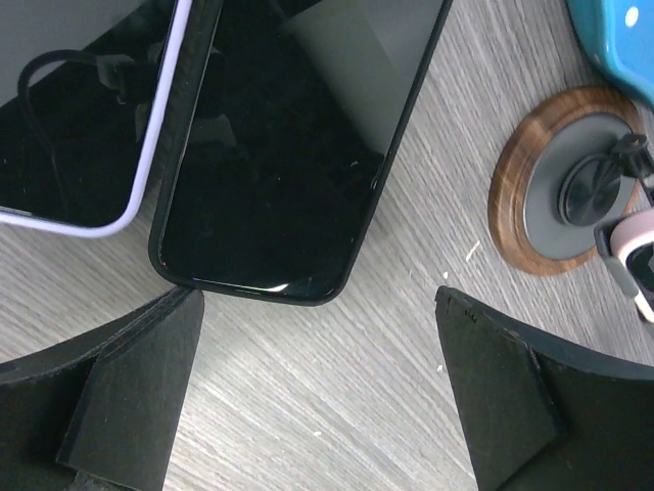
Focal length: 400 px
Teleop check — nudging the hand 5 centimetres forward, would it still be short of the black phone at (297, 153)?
no
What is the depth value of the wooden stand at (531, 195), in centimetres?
18.1 centimetres
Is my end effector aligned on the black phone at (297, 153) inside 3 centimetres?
no
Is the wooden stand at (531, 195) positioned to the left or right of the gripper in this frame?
right
